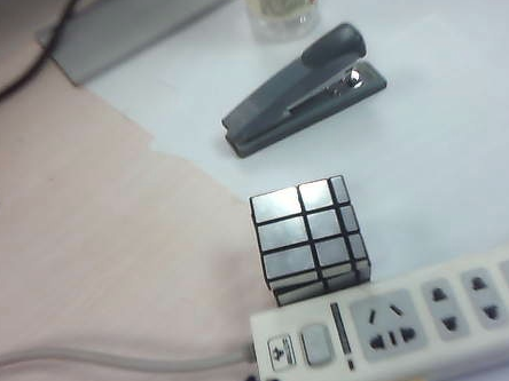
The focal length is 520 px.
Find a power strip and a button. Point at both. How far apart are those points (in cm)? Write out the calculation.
Power strip: at (439, 322), depth ≈ 27.8 cm
Button: at (315, 335), depth ≈ 28.0 cm
Difference in the image plane ≈ 6.6 cm
Depth difference = 28.0 − 27.8 = 0.2 cm
Straight-line distance = √(difference in the image plane² + depth difference²) = √(6.6² + 0.2²) = 6.6 cm
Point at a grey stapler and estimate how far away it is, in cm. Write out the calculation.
Location: (328, 78)
Edge pixels: (225, 127), (363, 55)
Size in the image = √((363 − 225)² + (127 − 55)²) = 156 px
True size ≈ 11.6 cm
Distance = focal length × true size / size in the image = 520 × 11.6 / 156 = 38.7 cm
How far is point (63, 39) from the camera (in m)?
0.484
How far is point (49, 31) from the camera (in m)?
0.491
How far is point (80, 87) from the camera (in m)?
0.454
